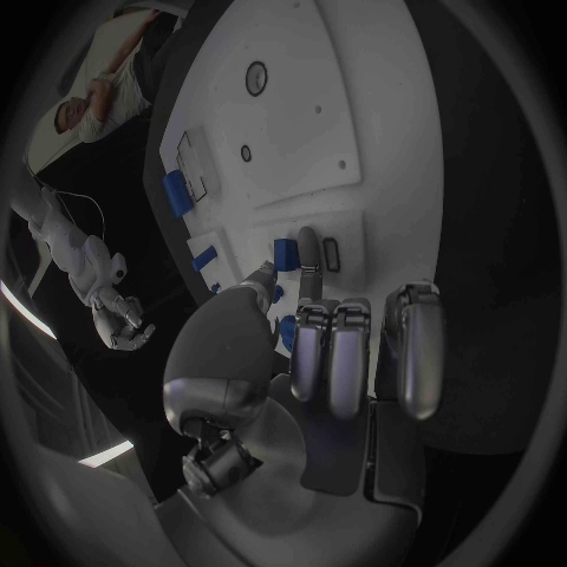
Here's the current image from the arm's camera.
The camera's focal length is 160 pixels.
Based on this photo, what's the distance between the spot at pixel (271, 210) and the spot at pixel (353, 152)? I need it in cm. about 8.9 centimetres
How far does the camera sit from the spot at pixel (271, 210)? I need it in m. about 0.147 metres
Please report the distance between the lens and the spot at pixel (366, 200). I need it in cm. about 9.3 centimetres
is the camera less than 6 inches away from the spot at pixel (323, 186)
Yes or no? yes
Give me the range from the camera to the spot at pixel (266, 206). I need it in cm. about 14.8 centimetres
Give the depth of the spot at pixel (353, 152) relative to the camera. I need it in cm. about 7.7 centimetres
